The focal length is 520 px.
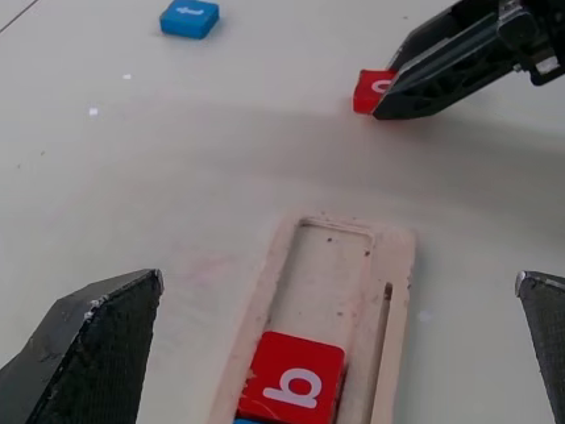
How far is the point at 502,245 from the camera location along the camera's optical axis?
0.724ft

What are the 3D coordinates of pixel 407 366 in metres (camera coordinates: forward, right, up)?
(0.182, 0.045, -0.056)

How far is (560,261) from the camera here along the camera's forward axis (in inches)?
8.47

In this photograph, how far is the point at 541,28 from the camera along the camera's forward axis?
0.212 meters

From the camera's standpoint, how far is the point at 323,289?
0.664 ft

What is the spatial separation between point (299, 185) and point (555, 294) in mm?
165

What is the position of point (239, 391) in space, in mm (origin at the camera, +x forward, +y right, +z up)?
(171, -14, -60)

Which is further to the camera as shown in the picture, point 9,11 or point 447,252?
point 9,11

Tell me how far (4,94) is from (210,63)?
0.115m

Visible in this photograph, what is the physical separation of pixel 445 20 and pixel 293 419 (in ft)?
0.688

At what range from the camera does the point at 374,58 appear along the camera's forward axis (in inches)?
12.56

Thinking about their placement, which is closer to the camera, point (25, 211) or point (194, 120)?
point (25, 211)

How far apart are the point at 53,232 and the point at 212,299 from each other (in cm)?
7.9

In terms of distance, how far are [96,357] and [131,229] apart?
0.160m

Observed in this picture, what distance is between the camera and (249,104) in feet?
0.941

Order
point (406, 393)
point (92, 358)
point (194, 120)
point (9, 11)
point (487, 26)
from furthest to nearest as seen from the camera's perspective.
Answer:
point (9, 11), point (194, 120), point (487, 26), point (406, 393), point (92, 358)

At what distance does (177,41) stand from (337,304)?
0.696ft

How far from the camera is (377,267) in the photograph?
207mm

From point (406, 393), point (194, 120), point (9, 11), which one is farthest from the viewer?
point (9, 11)

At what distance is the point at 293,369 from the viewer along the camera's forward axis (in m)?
0.171

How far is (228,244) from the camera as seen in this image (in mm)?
222

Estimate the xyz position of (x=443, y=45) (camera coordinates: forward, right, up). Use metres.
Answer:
(0.253, 0.077, 0.080)

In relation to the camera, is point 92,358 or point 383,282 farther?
point 383,282
